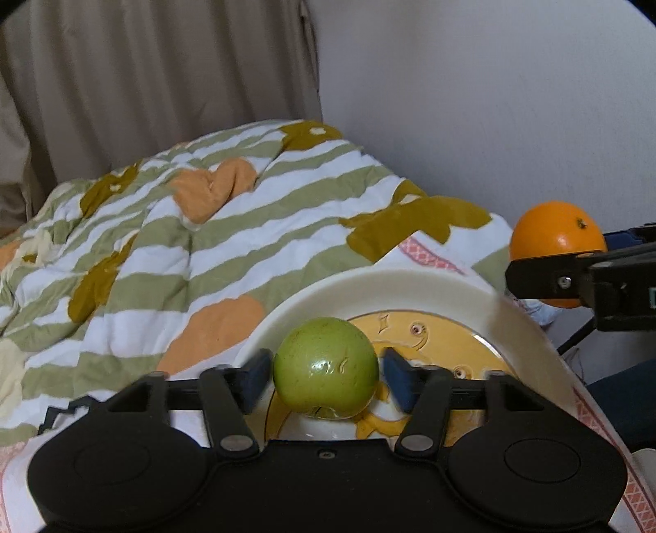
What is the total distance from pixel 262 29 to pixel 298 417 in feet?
4.123

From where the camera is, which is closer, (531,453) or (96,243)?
(531,453)

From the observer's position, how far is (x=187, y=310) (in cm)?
45.8

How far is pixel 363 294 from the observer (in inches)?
7.89

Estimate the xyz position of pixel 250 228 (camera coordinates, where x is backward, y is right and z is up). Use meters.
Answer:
(-0.586, -0.151, 0.112)

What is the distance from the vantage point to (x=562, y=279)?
93mm

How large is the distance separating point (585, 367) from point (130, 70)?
1.631 m

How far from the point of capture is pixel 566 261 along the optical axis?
9.1 cm

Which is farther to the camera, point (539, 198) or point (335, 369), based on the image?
point (539, 198)

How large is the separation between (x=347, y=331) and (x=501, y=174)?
0.633 m

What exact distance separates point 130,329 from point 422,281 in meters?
0.406

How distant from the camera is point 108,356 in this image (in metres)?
0.354

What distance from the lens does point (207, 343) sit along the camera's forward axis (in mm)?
367

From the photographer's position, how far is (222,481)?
0.049 meters

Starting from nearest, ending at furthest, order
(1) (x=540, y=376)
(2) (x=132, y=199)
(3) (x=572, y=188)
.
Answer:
(1) (x=540, y=376), (3) (x=572, y=188), (2) (x=132, y=199)

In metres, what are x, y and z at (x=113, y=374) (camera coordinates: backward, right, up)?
(-0.345, -0.304, -0.127)

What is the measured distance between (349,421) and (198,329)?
301 mm

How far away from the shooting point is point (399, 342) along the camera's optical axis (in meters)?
0.194

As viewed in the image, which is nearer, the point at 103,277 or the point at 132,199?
the point at 103,277

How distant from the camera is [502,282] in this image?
0.381 m

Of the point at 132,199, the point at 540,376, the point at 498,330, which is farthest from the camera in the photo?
the point at 132,199

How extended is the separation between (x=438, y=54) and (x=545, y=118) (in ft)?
0.972

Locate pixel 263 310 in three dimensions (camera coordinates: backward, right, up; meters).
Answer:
(-0.392, -0.083, -0.032)
